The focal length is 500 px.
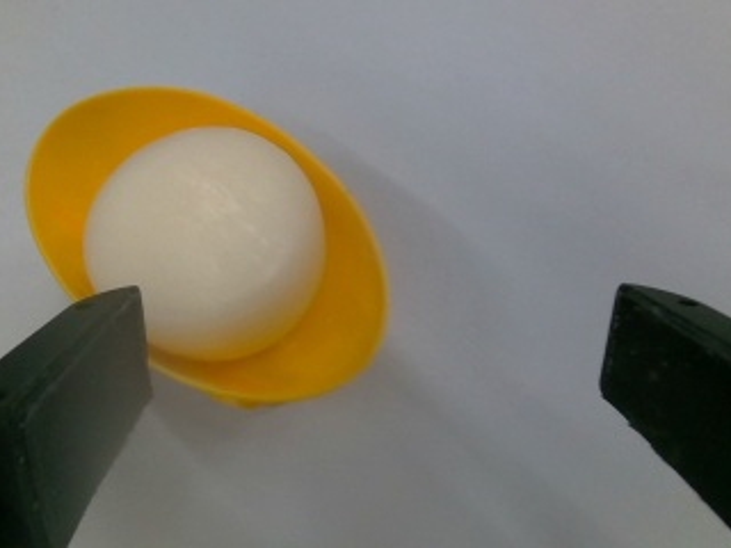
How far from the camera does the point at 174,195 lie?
0.428 ft

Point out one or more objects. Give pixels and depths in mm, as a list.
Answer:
- ball (204, 252): 127 mm

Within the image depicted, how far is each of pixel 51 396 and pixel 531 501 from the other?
144 mm

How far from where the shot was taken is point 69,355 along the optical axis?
66mm

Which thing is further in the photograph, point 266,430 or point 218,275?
point 266,430

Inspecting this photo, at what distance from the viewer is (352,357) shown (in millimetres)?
141

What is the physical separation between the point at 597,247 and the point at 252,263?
132 millimetres

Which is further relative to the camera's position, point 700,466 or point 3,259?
point 3,259

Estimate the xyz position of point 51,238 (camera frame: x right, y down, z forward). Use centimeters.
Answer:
(-9.5, -1.1, 14.2)

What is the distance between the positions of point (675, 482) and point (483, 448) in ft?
0.189

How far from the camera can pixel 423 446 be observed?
0.165m

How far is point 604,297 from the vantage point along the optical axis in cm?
18.4

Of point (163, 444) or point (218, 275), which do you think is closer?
point (218, 275)

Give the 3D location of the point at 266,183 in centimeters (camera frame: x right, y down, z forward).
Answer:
(-2.8, -2.5, 13.6)

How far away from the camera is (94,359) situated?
0.233 ft

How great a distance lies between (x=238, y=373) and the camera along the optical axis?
0.140 m

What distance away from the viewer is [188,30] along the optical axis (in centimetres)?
24.4

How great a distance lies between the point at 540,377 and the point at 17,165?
0.777 ft
